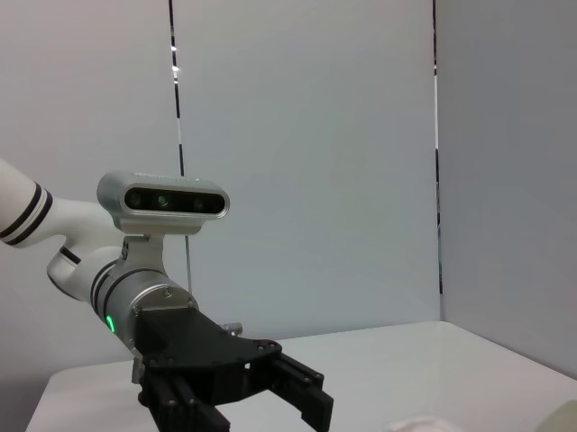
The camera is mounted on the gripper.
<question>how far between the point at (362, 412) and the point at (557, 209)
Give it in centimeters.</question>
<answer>32.9 centimeters.</answer>
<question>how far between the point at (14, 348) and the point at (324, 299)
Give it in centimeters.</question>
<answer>44.9 centimeters.</answer>
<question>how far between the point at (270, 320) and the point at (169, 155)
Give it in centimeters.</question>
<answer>29.7 centimeters.</answer>
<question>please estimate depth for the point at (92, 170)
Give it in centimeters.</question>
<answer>77.8 centimeters.</answer>
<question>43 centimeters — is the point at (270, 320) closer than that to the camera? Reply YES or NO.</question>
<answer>NO.</answer>
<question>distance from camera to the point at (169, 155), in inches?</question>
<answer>31.5 inches.</answer>
